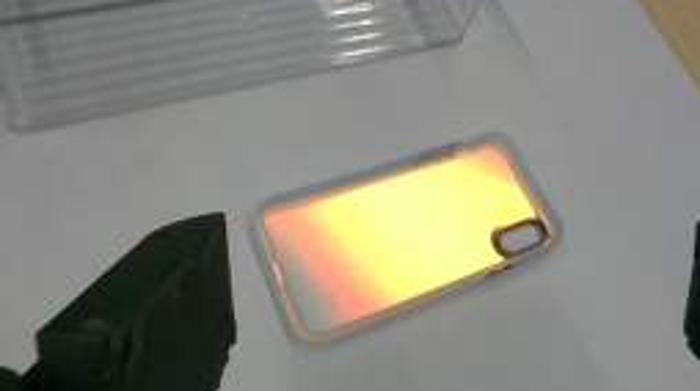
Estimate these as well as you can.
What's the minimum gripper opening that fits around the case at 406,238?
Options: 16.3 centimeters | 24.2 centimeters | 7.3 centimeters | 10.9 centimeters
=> 7.3 centimeters
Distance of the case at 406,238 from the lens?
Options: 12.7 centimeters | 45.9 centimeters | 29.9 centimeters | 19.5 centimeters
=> 29.9 centimeters
